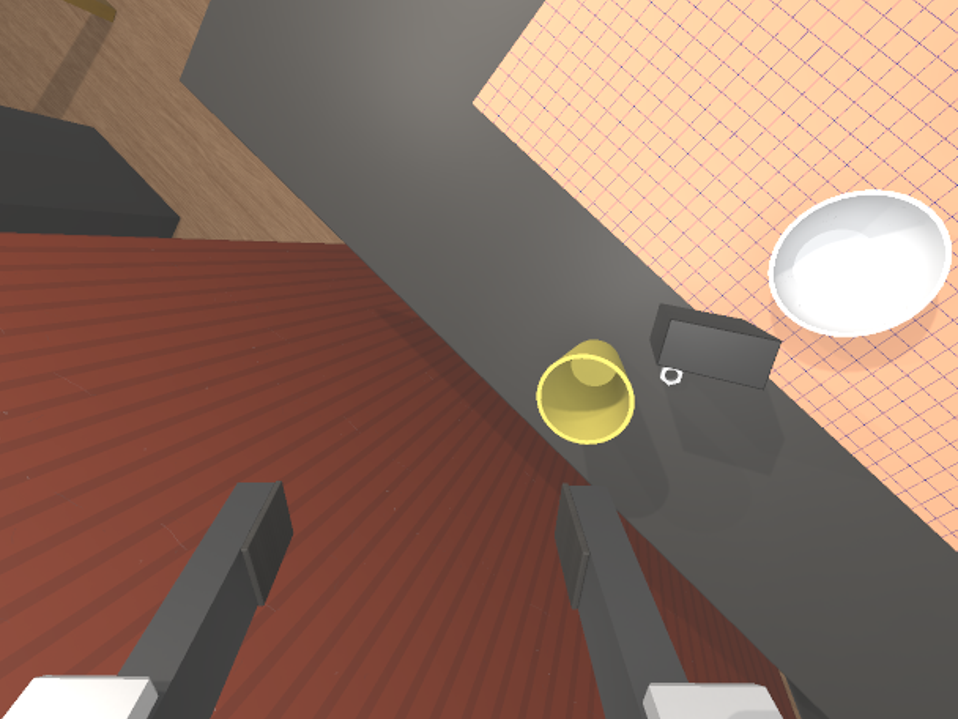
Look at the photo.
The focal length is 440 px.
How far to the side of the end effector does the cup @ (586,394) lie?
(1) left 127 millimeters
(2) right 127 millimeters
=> (2) right 127 millimeters
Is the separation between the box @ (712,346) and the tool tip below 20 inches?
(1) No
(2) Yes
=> (2) Yes
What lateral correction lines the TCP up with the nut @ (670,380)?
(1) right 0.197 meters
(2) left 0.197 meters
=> (1) right 0.197 meters
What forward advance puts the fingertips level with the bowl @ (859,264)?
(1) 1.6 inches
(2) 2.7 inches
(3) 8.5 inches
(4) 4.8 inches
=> (3) 8.5 inches
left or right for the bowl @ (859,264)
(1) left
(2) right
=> (2) right
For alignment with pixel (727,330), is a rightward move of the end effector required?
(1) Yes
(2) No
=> (1) Yes
